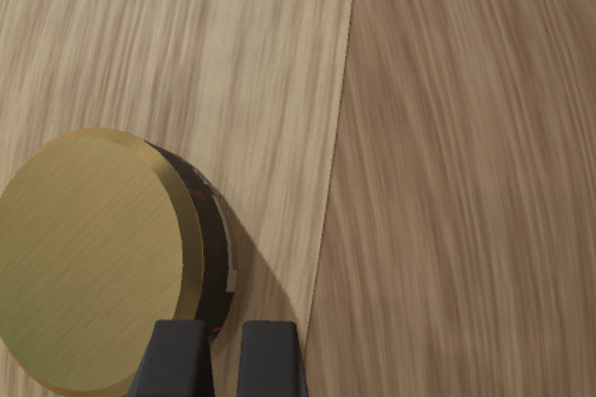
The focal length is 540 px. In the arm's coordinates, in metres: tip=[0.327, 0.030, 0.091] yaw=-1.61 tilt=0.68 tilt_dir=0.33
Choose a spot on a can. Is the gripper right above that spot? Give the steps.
Can: at (103, 258)
Spot straight below the gripper: (310, 332)
Offset right in the picture ≈ -0.052 m
Offset up in the picture ≈ 0.022 m
Picture right, in the arm's axes = (cos(yaw), sin(yaw)) = (cos(-1.61), sin(-1.61)) = (-0.039, -0.999)
Picture up, in the arm's axes = (-sin(yaw), cos(yaw)) = (0.999, -0.039)
Move = offset right * picture right + offset up * picture up = -0.052 * (-0.039, -0.999) + 0.022 * (0.999, -0.039) = (0.024, 0.051) m
Goal = tip + move = (0.327, 0.030) + (0.024, 0.051) = (0.351, 0.081) m
Distance to move = sqrt(0.024^2 + 0.051^2) = 0.056 m
Lined up (within 0.02 m)? 0.056 >= 0.02, so no
